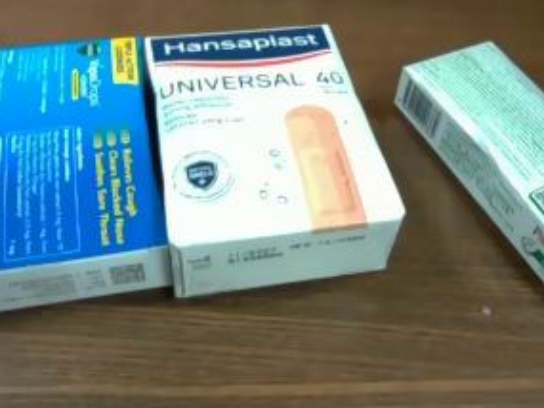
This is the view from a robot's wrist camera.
Operator: Does the white Hansaplast box at 262,157 stretch wider than 200 millimeters? Yes or no?
Robot: No
Operator: How distant is the blue box at 35,183 from the white Hansaplast box at 262,157? Tell me briefly.
Robot: 79 millimeters or so.
Operator: How far does the camera sit from the white-and-green box at 529,166? Tell me briefly.
Robot: Roughly 243 millimeters.
